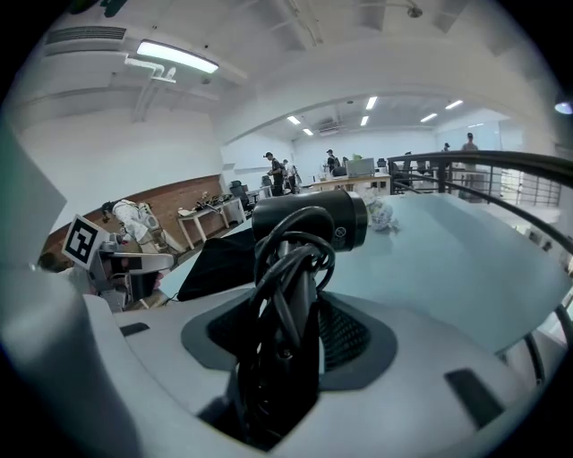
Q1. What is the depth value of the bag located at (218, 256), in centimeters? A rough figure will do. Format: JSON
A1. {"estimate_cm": 40}

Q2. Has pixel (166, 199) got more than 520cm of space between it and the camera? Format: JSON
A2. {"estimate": false}

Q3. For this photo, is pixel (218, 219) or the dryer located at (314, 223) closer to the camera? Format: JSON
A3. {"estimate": "dryer located at (314, 223)"}

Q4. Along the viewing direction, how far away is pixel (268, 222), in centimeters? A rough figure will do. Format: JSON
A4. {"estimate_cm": 12}

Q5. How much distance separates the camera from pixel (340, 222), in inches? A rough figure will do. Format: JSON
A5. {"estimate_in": 4}

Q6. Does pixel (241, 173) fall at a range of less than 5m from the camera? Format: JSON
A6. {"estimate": true}

